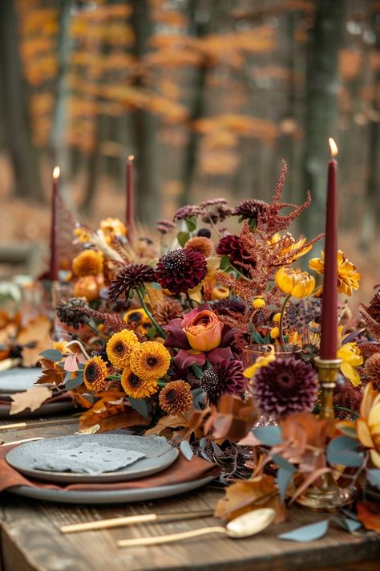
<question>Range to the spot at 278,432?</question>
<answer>About 1.35 m</answer>
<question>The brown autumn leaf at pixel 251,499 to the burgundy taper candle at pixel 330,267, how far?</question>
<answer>About 0.29 m</answer>
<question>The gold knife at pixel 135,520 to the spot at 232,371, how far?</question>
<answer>About 0.29 m</answer>
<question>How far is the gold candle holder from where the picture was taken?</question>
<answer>About 1.39 m</answer>
